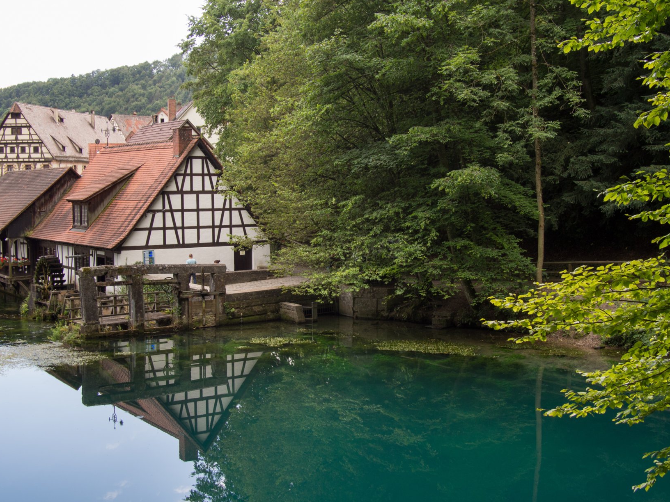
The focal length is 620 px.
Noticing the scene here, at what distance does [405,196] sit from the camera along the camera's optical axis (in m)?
17.7

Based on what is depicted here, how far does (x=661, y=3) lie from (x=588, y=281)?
1.96 meters

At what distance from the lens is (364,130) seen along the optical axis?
1909 cm

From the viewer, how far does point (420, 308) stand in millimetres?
19845

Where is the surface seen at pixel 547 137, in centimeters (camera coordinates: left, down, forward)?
(-572, -306, 1681)

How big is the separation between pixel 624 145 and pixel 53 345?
17081 millimetres

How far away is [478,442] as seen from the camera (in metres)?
10.4

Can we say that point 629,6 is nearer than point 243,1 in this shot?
Yes

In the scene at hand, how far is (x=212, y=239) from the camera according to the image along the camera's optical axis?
75.3ft

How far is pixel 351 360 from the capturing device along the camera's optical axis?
15346mm

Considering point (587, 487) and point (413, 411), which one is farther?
point (413, 411)

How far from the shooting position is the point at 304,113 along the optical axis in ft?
56.3

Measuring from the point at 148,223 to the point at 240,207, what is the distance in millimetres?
3580

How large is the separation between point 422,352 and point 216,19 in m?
19.9

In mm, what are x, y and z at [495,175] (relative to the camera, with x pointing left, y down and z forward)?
(-3970, -1870, 15374)

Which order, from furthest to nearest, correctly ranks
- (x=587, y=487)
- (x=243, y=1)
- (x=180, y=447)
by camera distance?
(x=243, y=1), (x=180, y=447), (x=587, y=487)

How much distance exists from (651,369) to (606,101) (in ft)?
57.0

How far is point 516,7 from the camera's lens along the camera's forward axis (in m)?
18.7

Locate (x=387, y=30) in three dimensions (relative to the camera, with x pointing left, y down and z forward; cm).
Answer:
(-127, -531, 1502)

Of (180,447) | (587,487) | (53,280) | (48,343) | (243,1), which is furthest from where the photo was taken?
(243,1)

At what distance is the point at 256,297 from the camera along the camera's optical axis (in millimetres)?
19933

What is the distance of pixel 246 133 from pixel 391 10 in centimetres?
762
